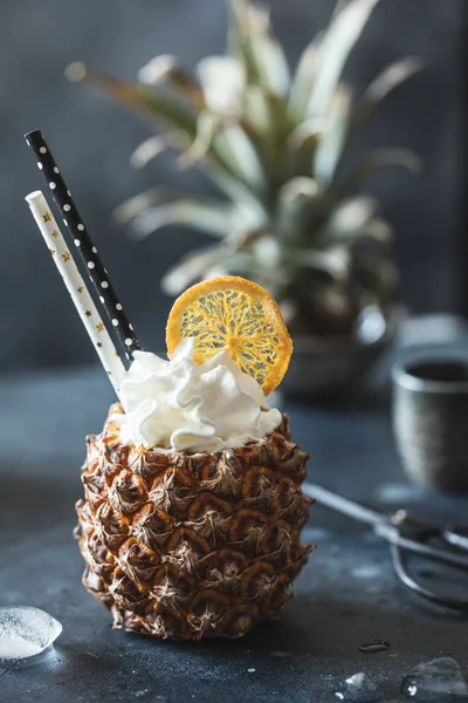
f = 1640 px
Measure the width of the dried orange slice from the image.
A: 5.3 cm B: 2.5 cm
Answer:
A
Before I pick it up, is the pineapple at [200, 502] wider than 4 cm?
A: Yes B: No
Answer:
A
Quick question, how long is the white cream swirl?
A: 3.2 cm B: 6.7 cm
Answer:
B
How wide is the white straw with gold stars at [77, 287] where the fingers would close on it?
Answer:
0.7 cm
